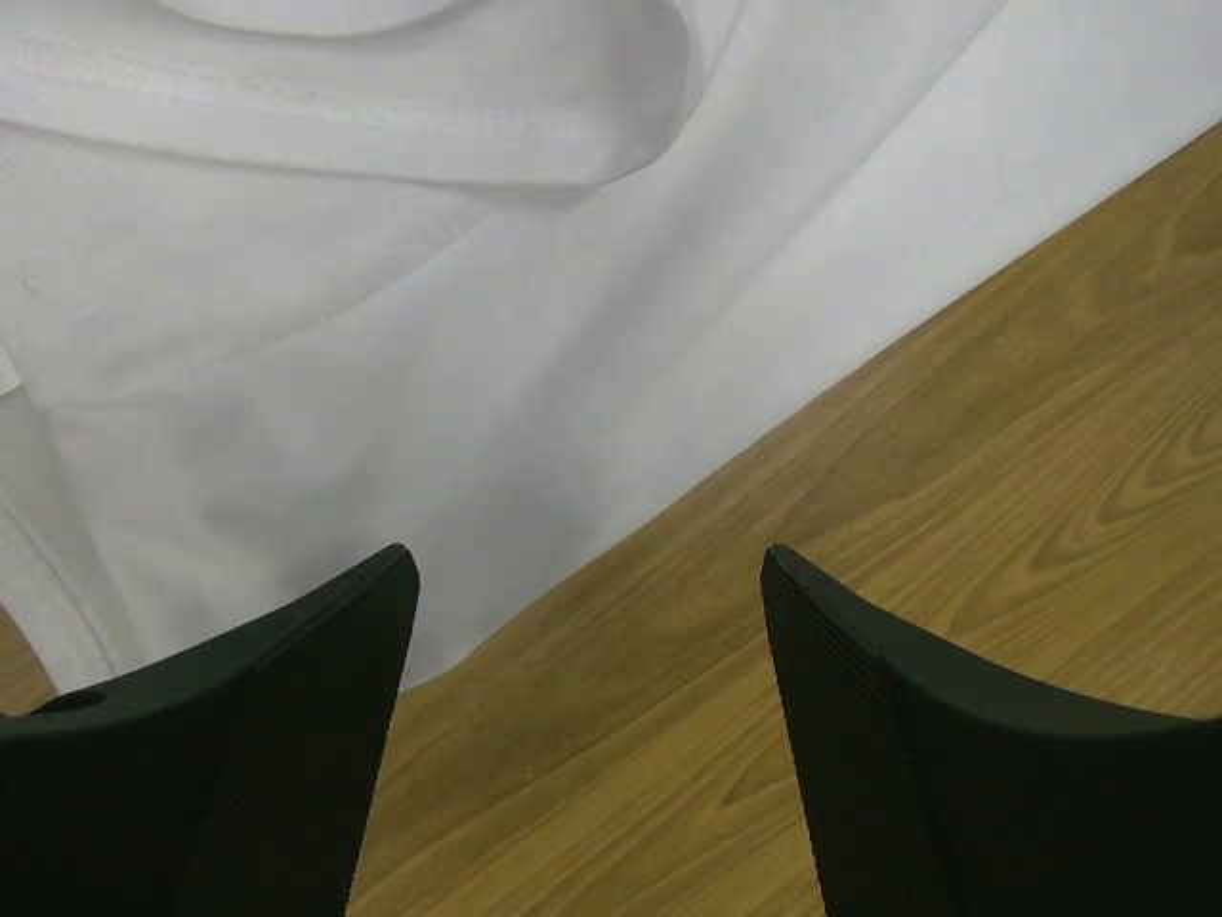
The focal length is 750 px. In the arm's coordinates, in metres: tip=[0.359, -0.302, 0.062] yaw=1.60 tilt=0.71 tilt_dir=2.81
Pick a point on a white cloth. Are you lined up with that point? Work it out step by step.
White cloth: at (464, 316)
Going straight down, the gripper lands at: (540, 506)
Offset right in the image ≈ -0.017 m
Offset up in the image ≈ 0.048 m
Image right, in the arm's axes = (cos(yaw), sin(yaw)) = (cos(1.60), sin(1.60)) = (-0.029, 1.000)
Image up, in the arm's axes = (-sin(yaw), cos(yaw)) = (-1.000, -0.029)
Move = offset right × image right + offset up × image up = -0.017 × (-0.029, 1.000) + 0.048 × (-1.000, -0.029) = (-0.048, -0.018) m
Goal = tip + move = (0.359, -0.302) + (-0.048, -0.018) = (0.311, -0.320) m
Distance to move = √((-0.048)² + (-0.018)²) = 0.051 m
Lined up (within 0.02 m)? 0.051 ≥ 0.02, so no
